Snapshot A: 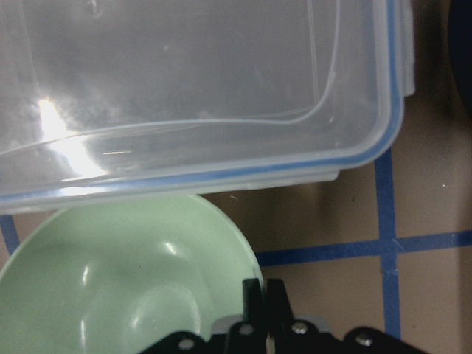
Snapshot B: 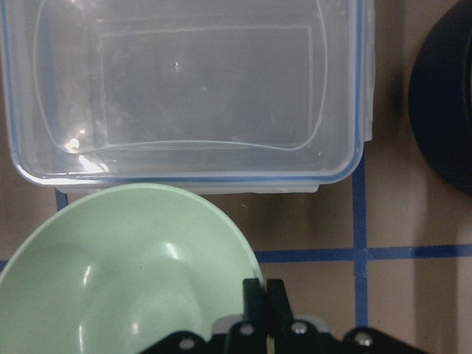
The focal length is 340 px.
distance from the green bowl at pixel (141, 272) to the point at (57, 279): 4.6 centimeters.
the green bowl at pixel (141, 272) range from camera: 21.2 centimeters.
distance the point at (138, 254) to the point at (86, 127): 12.5 centimeters.
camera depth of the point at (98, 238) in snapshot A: 19.6 centimeters.
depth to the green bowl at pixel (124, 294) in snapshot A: 21.0 centimeters.
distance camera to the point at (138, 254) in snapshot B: 20.9 centimeters.
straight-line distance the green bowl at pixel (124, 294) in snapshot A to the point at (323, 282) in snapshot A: 12.4 centimeters.
